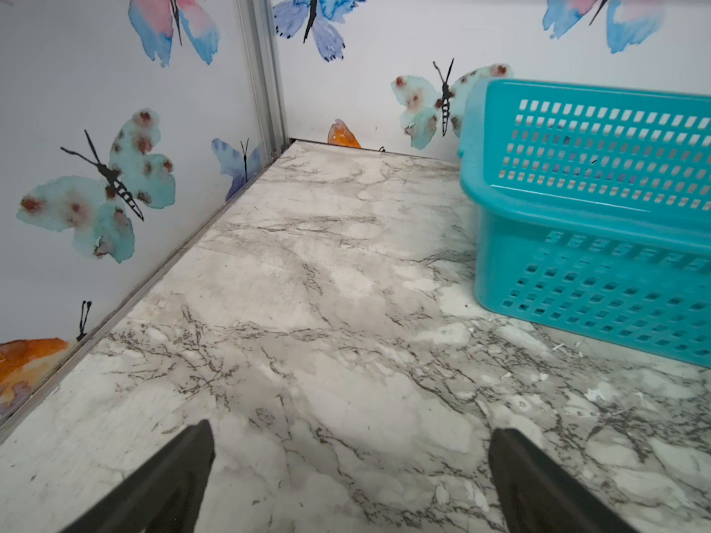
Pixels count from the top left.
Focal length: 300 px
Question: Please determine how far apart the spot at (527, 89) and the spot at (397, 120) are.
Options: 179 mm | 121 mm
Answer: 179 mm

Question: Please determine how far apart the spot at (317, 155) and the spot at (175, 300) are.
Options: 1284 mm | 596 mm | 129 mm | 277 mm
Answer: 277 mm

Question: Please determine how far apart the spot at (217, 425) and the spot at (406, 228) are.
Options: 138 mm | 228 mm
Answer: 228 mm

